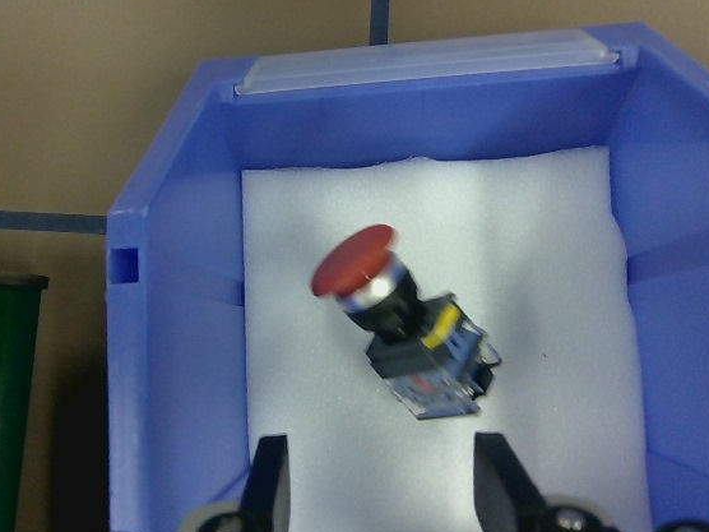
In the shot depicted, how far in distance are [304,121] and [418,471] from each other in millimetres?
163

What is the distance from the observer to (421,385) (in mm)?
246

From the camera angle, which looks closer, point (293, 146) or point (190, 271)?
point (190, 271)

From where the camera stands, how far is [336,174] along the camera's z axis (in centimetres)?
28.3

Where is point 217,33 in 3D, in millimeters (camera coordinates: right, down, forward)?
(-75, -127, 320)

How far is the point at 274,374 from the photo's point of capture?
0.274 metres

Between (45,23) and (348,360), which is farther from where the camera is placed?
(45,23)

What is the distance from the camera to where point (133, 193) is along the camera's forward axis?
182mm

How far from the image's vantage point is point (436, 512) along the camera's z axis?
26.4cm

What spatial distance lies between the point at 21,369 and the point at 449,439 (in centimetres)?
18.6

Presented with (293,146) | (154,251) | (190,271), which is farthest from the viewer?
(293,146)

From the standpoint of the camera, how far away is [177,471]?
0.188 meters

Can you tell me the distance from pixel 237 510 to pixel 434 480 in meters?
0.164

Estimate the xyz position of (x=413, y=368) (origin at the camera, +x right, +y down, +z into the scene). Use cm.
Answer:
(2.4, 4.1, 23.9)

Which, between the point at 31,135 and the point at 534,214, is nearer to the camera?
the point at 534,214

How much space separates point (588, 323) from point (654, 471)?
0.066 m

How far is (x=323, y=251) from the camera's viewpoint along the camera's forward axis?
279mm

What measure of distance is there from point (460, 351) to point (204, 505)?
111 mm

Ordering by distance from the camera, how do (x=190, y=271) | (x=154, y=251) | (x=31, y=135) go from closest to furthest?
(x=154, y=251) < (x=190, y=271) < (x=31, y=135)

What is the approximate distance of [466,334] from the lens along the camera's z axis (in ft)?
0.796

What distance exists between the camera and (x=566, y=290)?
0.891 feet

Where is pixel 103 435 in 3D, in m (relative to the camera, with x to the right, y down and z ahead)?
(-0.126, 0.085, 0.296)

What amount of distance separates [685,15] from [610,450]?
221mm
